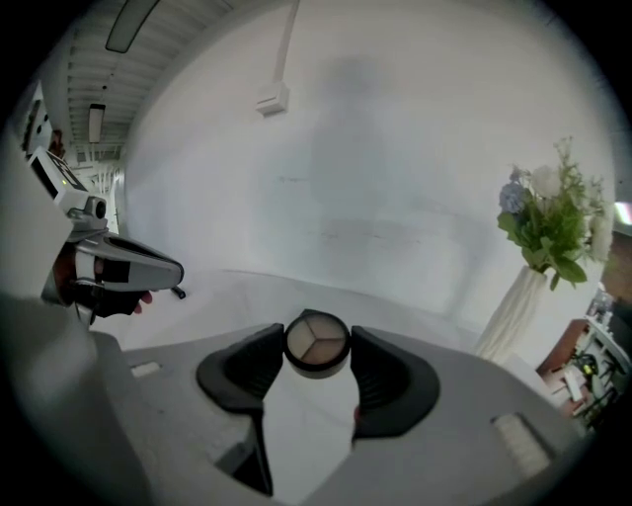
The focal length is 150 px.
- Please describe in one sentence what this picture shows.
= A fisheye view shows a gripper with black fingers holding a small round case with three sections above a white surface, with a vase of flowers to the right and another device to the left.
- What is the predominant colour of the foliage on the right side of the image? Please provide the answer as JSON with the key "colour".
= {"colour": "green"}
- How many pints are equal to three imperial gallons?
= Three imperial gallons are equal to 24 imperial pints.
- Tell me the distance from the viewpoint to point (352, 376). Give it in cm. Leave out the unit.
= 19.5
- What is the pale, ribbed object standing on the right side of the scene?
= It is a vase.
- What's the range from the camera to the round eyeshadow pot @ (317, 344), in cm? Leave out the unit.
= 9.4
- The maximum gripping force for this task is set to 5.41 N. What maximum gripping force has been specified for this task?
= The maximum gripping force specified is 5.41 N.
